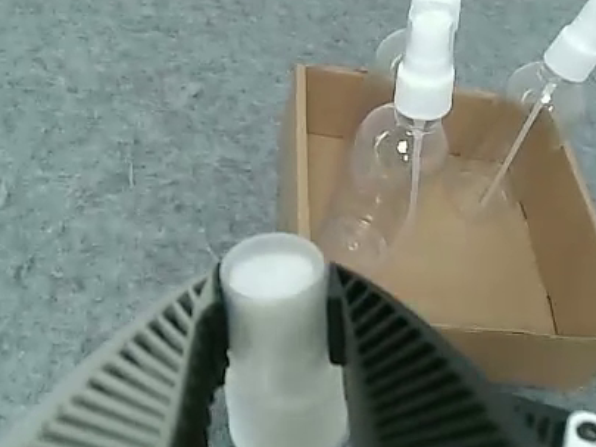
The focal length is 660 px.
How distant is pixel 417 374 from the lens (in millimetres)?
97

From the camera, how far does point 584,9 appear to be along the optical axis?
305 mm

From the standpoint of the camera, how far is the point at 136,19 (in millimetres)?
433

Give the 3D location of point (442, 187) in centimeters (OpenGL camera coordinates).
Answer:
(8.5, 2.1, -38.8)

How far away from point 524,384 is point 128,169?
0.224m

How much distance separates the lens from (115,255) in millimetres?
320

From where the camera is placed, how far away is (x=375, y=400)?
9.3cm

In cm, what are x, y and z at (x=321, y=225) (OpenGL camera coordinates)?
(1.3, -0.1, -35.4)

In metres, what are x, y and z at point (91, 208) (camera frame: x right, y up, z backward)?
(-0.102, 0.008, -0.334)

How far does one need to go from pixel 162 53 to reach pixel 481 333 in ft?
0.869

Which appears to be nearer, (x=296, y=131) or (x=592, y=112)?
(x=296, y=131)

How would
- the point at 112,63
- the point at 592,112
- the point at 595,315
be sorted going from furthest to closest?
the point at 592,112, the point at 112,63, the point at 595,315

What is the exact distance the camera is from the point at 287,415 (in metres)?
0.134

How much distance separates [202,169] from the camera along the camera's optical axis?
0.363m

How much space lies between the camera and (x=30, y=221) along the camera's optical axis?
0.323m

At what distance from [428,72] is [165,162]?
0.170m

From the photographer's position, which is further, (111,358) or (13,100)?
(13,100)

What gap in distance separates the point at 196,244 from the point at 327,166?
3.69 inches

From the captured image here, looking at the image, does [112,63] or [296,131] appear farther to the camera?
[112,63]

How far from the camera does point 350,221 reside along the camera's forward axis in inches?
14.18

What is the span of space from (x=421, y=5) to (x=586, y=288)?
0.159 m

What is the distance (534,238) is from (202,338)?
0.991 ft

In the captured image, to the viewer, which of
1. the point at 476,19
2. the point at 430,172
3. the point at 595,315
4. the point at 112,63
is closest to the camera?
the point at 430,172
